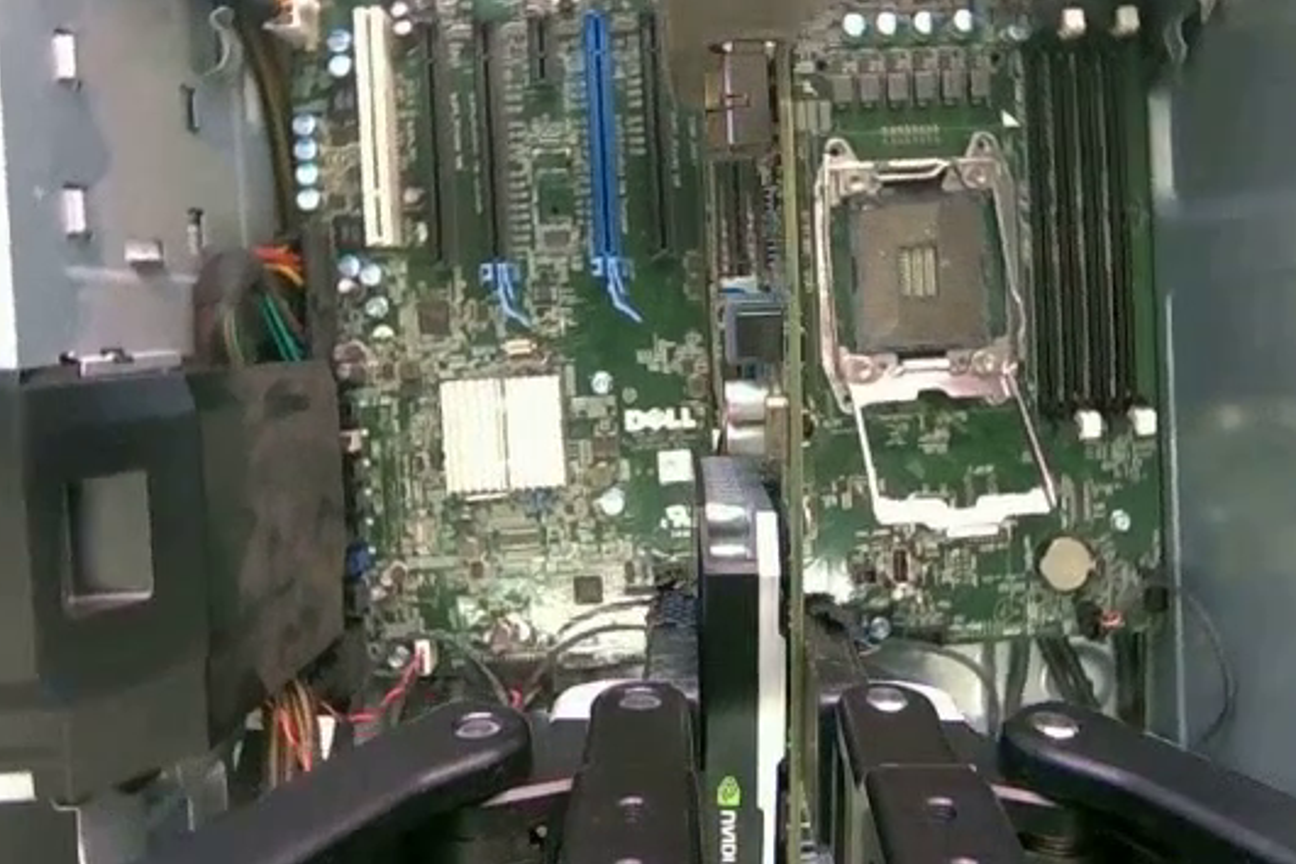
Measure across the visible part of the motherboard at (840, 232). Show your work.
Physical size ≈ 30.5 cm
Endpoints: (334, 257), (1146, 217)
Apparent size = √((1146 - 334)² + (257 - 217)²) = 813 px
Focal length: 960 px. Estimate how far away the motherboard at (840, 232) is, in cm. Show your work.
Distance from the camera = focal length · physical size / apparent size = 960 · 30.5 / 813 = 36.0 cm
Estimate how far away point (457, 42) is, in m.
0.358
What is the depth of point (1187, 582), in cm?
35.5
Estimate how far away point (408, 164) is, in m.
0.358
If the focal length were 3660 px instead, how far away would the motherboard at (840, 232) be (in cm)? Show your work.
Distance from the camera = focal length · physical size / apparent size = 3660 · 30.5 / 813 = 137.3 cm
